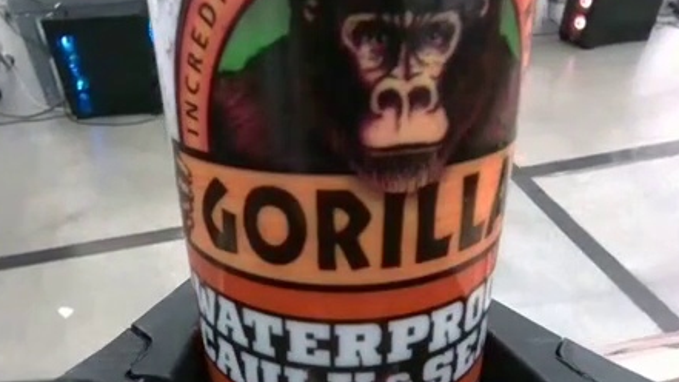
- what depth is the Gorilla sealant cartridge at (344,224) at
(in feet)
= 0.2
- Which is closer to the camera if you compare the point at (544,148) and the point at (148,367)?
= point at (148,367)
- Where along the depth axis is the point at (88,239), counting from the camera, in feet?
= 5.2
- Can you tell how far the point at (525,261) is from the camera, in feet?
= 5.1
